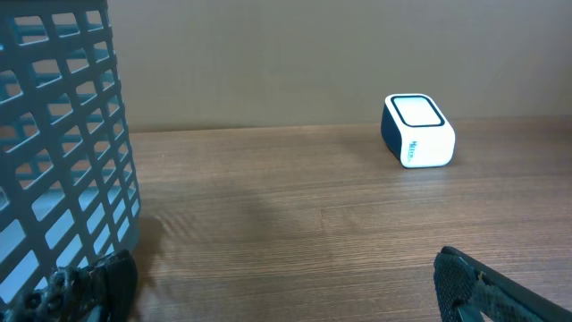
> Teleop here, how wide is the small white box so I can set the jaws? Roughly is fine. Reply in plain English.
Close to 121 mm.
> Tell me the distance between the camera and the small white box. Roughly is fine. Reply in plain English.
That's 450 mm.
